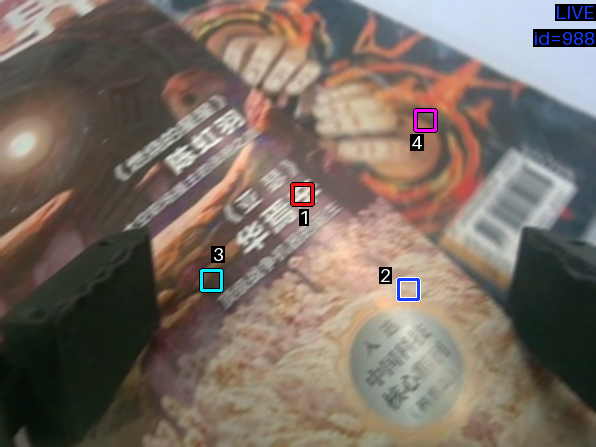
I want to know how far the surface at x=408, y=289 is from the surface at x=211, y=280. 45mm
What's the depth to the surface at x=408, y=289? 89mm
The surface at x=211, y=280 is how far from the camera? 94mm
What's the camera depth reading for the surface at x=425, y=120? 127mm
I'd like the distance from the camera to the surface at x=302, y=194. 102mm
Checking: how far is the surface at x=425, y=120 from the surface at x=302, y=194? 52mm
